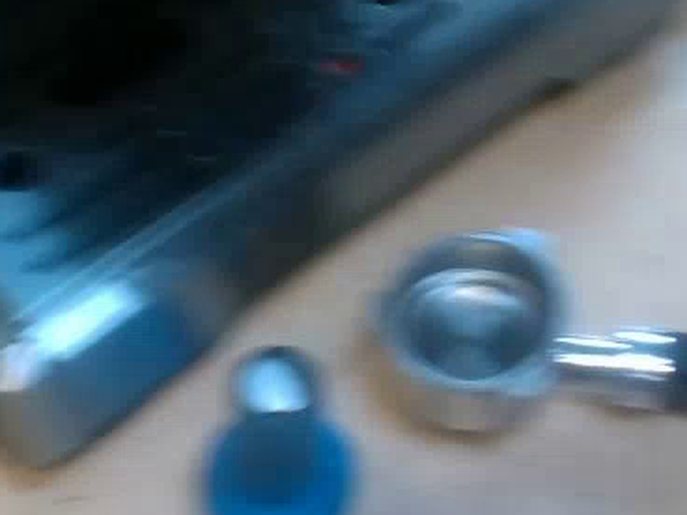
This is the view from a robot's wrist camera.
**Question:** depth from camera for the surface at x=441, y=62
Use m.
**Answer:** Around 0.396 m.

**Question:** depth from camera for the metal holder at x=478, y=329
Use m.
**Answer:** Around 0.382 m.

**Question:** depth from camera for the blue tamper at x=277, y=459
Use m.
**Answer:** Around 0.312 m.

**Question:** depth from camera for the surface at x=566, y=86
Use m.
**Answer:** Around 0.453 m.

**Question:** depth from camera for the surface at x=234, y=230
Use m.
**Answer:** Around 0.354 m.

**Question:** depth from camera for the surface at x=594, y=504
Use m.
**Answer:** Around 0.355 m.

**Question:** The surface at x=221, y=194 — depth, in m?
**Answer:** Around 0.359 m.

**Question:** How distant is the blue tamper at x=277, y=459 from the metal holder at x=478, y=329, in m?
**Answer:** Around 0.100 m.

